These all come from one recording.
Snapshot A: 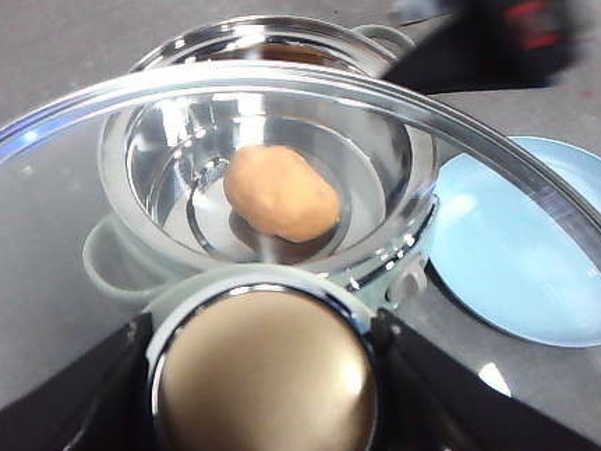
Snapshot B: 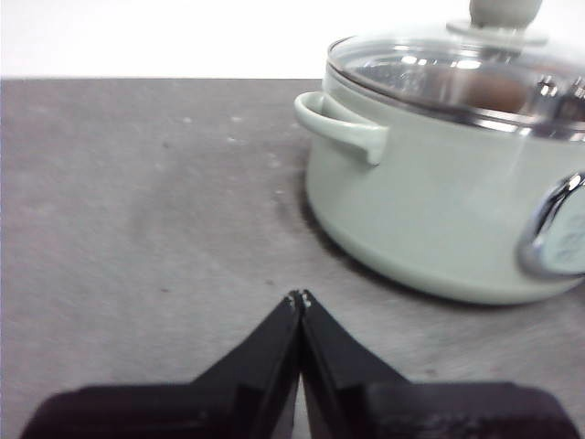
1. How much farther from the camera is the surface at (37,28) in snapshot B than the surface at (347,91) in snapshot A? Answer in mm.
434 mm
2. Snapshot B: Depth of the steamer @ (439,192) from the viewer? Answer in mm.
245 mm
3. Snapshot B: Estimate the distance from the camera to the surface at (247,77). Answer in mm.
759 mm
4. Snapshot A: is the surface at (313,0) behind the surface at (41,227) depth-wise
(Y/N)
Y
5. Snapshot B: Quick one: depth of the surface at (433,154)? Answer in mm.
237 mm
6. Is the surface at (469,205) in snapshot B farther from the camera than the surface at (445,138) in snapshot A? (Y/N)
Y
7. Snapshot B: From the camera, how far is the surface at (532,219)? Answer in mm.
233 mm
